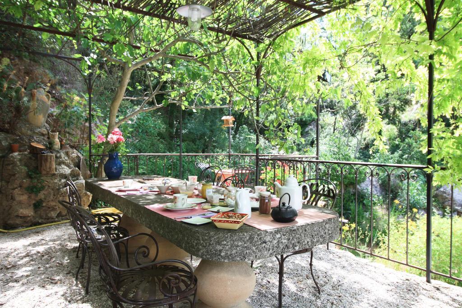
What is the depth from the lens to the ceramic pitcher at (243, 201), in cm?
174.3
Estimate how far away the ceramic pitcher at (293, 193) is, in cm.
186.5
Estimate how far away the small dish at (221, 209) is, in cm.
193.8
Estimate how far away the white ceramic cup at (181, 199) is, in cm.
197.0
